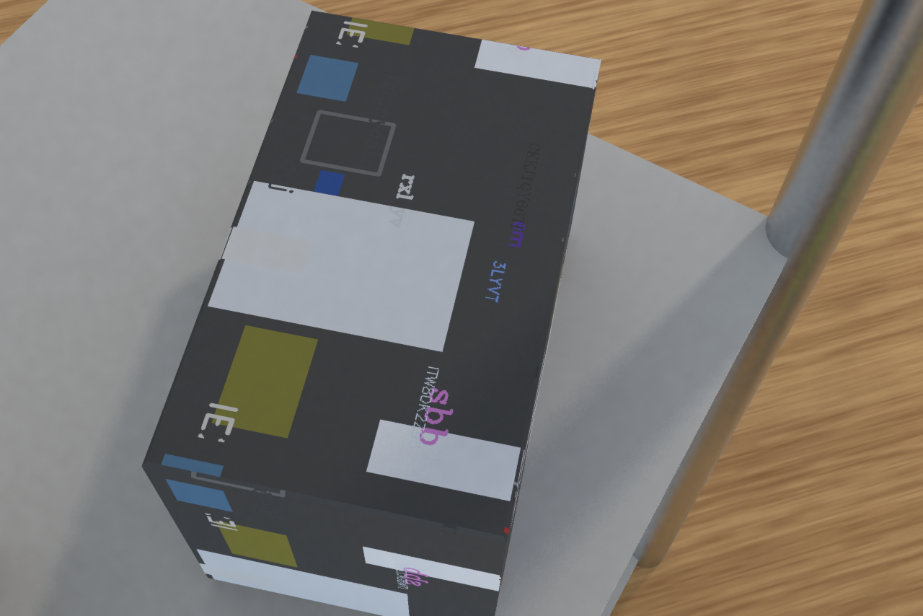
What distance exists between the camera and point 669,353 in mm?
307

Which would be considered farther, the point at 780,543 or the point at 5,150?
the point at 780,543

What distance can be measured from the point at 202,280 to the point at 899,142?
1.725 feet

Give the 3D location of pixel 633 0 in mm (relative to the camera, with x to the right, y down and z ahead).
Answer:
(114, -204, 761)

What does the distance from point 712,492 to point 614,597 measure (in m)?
0.080

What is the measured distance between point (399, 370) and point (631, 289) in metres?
0.112

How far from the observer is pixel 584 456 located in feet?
0.958

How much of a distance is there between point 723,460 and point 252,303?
0.418m

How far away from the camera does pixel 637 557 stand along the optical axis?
1.842ft

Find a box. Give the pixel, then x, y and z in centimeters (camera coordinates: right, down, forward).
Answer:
(380, 322), at (-1.6, 0.3, 22.8)

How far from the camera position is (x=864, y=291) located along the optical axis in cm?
65.2

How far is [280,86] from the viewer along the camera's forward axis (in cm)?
35.0

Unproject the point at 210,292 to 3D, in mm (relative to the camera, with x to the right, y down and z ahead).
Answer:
(-50, -3, 230)

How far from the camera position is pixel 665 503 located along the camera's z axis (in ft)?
1.624

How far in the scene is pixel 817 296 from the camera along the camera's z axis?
0.650 meters

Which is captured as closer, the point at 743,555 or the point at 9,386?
the point at 9,386

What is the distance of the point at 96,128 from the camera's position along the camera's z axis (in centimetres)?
34.1

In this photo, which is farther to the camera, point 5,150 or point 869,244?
point 869,244
